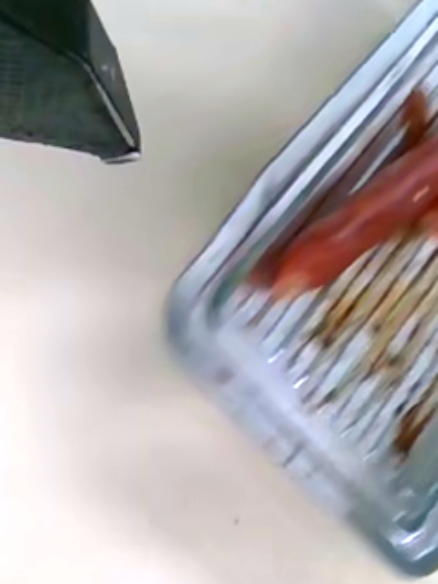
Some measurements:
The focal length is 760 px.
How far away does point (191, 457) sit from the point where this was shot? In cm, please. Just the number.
25
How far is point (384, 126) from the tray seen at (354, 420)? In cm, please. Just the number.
10
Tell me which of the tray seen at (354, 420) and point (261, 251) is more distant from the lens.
tray seen at (354, 420)
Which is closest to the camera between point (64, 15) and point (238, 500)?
point (64, 15)
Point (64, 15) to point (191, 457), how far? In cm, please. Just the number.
19
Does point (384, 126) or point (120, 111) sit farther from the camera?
point (384, 126)
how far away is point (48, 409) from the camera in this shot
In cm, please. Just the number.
23
